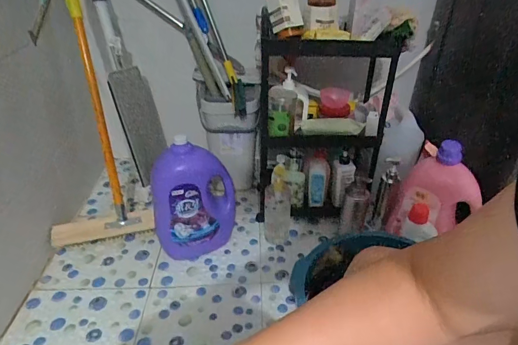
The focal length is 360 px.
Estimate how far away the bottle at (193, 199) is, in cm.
100.9
